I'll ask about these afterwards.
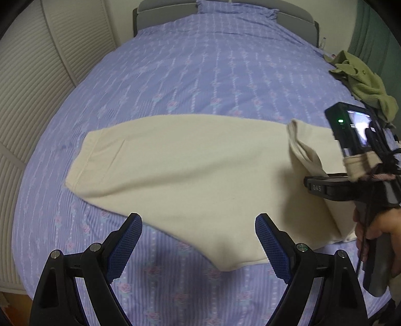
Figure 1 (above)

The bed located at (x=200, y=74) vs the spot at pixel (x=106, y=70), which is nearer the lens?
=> bed located at (x=200, y=74)
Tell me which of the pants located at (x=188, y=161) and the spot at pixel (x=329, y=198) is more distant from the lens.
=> pants located at (x=188, y=161)
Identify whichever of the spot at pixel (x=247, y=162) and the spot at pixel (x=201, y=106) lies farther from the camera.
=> spot at pixel (x=201, y=106)
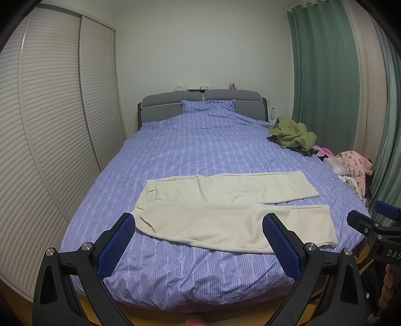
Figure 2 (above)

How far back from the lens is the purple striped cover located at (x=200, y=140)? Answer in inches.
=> 49.7
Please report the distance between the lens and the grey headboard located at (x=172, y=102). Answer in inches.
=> 76.8
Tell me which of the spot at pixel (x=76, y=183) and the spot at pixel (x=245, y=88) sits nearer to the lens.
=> spot at pixel (x=76, y=183)
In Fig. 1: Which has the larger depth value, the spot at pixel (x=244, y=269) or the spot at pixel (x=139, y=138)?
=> spot at pixel (x=139, y=138)
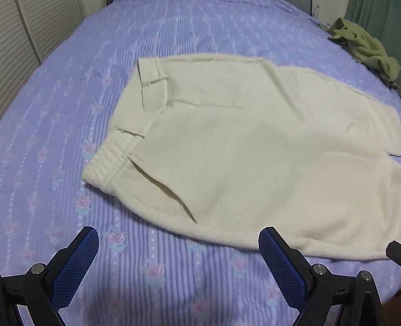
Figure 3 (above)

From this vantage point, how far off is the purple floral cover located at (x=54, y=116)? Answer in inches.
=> 11.5
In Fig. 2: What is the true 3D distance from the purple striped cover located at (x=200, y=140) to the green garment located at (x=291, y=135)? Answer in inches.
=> 30.9
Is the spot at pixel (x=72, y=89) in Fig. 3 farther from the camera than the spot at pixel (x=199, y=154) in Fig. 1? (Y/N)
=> Y
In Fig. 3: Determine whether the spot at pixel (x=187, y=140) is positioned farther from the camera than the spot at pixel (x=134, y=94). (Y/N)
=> N
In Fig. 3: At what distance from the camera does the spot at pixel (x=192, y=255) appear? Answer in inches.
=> 7.7
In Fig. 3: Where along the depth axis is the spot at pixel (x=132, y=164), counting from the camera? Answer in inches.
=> 8.9
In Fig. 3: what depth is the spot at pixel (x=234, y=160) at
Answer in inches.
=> 9.5
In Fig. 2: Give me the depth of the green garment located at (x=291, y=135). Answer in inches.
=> 43.2
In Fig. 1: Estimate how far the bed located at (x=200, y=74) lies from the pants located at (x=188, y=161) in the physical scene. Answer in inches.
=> 12.1
